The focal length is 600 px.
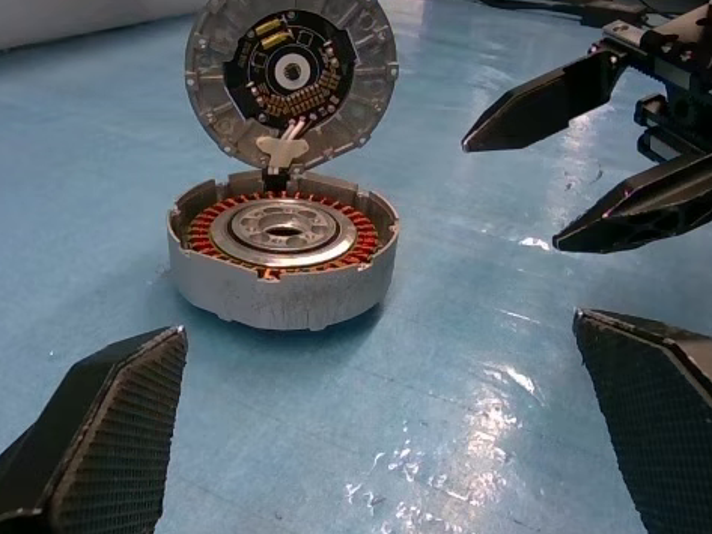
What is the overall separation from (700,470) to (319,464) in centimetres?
12.4

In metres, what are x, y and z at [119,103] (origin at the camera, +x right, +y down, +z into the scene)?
(-0.167, -0.116, 0.408)

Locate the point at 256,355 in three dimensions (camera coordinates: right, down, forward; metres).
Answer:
(-0.036, 0.032, 0.214)

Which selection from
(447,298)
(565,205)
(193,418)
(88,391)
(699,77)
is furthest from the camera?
(565,205)

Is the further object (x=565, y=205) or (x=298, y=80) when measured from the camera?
(x=565, y=205)

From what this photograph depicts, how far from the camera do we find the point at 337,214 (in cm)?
24.7

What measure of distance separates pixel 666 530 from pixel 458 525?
3.80 inches

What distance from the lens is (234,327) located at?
0.739 ft

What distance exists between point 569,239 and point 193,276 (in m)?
0.13

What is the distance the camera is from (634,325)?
90 millimetres

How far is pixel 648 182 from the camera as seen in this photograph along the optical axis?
202 mm

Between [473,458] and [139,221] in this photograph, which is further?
[139,221]

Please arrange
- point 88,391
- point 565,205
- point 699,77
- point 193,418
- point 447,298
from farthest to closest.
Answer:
point 565,205
point 447,298
point 699,77
point 193,418
point 88,391

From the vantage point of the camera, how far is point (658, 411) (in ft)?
0.27

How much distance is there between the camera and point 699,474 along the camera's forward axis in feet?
0.24

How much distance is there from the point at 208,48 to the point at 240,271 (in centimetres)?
8.9

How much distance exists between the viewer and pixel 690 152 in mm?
228

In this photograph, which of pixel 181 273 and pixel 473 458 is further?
pixel 181 273

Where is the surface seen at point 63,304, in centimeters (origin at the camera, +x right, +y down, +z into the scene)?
(-11.5, 1.5, 22.7)

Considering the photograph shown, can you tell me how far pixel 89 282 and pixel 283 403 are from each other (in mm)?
103

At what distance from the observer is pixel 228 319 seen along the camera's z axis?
214 millimetres

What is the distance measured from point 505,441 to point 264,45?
16.9 centimetres

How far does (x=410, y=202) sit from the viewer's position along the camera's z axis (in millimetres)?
320
